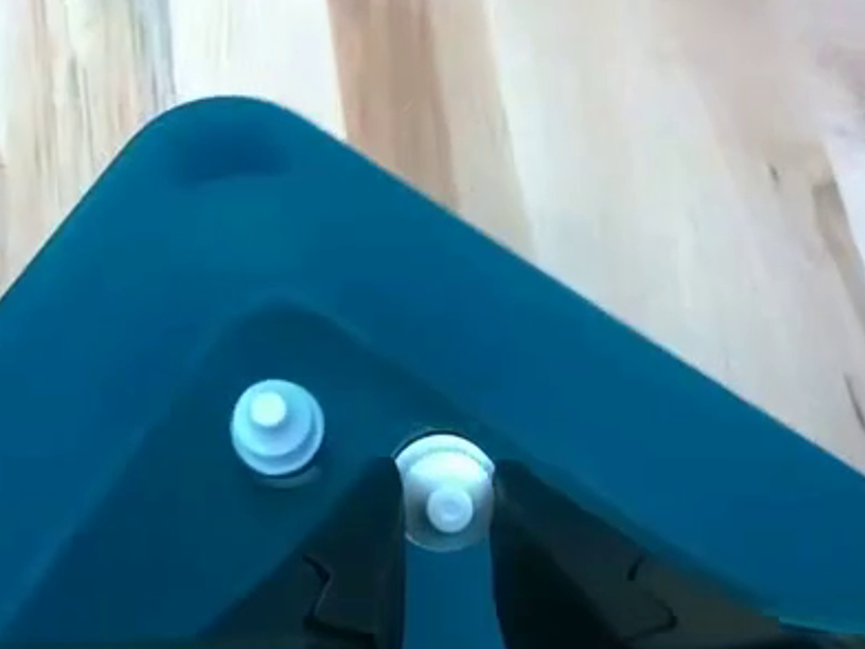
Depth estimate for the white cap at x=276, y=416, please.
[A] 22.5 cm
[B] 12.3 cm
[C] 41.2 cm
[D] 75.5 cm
B
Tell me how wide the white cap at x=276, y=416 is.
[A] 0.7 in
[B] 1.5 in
A
